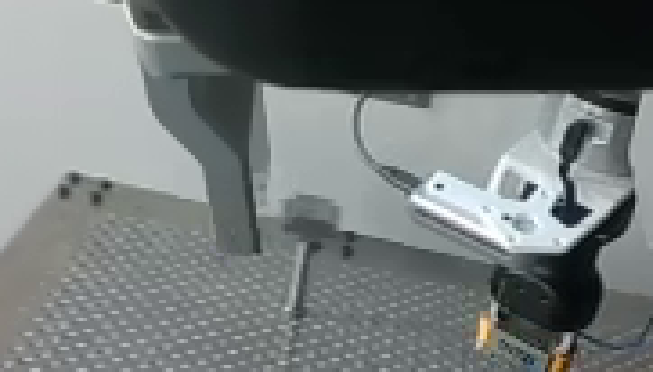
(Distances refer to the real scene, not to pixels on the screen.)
* **dist the spot at (x=355, y=341) to the spot at (x=441, y=283):** 140 millimeters
* **the spot at (x=589, y=272) depth from viewpoint:** 707 millimeters
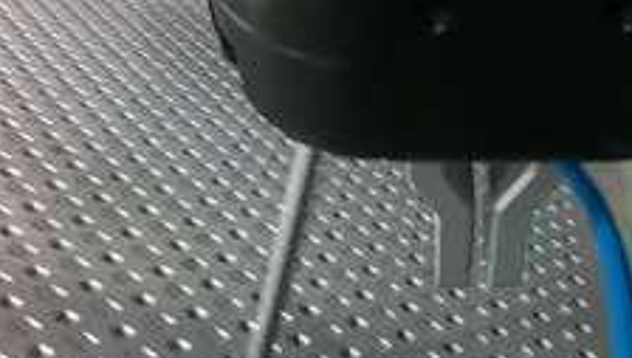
* **dist the spot at (x=80, y=291) to the thin post near (x=277, y=269):** 93 millimeters
* **the thin post near (x=277, y=269) depth from viewpoint:** 270 millimeters
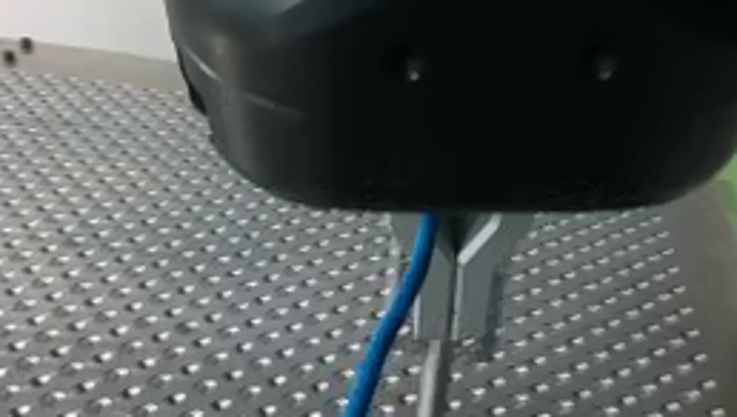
* **dist the spot at (x=29, y=169) to the spot at (x=552, y=275):** 324 millimeters
* **the spot at (x=87, y=329) depth from viewpoint:** 413 millimeters
